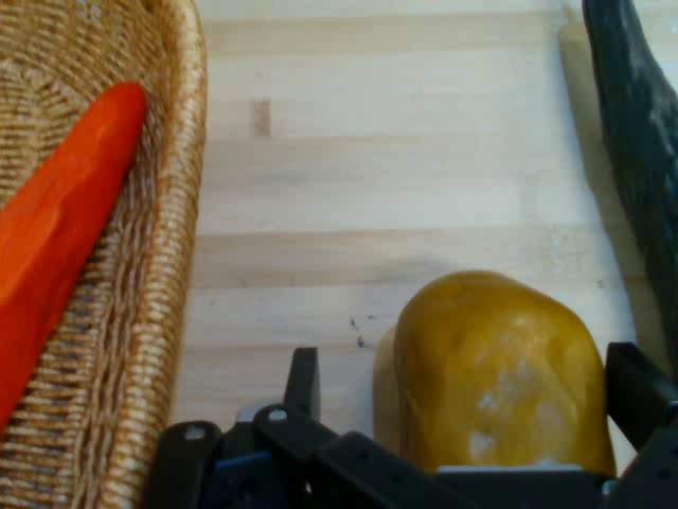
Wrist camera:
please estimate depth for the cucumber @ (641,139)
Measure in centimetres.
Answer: 24.5 centimetres
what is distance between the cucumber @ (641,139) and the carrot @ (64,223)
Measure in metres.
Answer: 0.214 metres
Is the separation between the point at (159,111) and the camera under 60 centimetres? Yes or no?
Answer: yes
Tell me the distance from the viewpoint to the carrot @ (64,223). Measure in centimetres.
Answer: 22.5 centimetres
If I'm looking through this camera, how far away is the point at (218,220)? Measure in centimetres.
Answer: 26.5 centimetres
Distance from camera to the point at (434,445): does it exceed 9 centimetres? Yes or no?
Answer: yes
